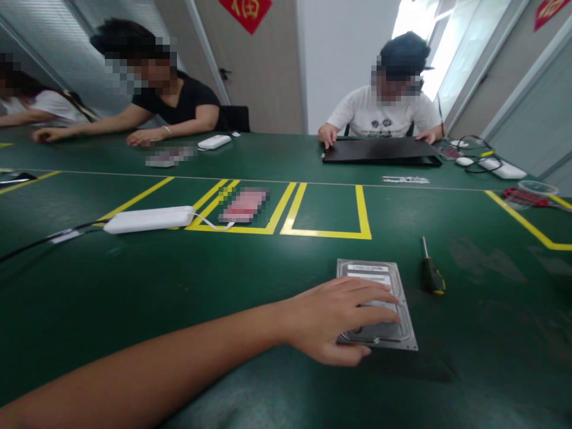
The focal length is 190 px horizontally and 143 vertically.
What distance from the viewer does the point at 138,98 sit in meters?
1.175

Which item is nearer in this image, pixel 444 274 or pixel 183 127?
pixel 444 274

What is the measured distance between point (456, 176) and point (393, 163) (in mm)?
223

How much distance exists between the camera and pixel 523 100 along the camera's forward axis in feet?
5.351

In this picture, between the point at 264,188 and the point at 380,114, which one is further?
the point at 380,114

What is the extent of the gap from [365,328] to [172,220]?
45.9 cm

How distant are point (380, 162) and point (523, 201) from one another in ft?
1.492

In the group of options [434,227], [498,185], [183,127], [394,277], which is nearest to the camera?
[394,277]

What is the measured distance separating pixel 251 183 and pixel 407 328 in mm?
578

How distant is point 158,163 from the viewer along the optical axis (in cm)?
79.5

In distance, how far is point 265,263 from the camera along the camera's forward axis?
35.7 cm

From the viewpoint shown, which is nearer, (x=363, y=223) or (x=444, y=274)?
(x=444, y=274)

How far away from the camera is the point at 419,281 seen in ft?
0.892

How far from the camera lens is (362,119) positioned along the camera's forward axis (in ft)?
3.112

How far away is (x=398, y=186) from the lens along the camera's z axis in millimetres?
519

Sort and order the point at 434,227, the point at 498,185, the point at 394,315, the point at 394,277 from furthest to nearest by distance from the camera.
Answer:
the point at 498,185, the point at 434,227, the point at 394,277, the point at 394,315

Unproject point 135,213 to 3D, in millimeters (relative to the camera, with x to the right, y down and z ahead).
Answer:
(-319, -1, 489)

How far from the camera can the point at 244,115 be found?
1.439 metres

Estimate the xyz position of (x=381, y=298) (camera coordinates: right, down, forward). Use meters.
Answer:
(0.124, 0.146, 0.222)

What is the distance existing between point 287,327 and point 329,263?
0.153 metres

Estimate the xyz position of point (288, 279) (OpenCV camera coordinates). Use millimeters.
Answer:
(7, 149, 325)

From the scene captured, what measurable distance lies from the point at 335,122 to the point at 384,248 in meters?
1.003

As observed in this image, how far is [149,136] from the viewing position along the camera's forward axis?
97.5cm
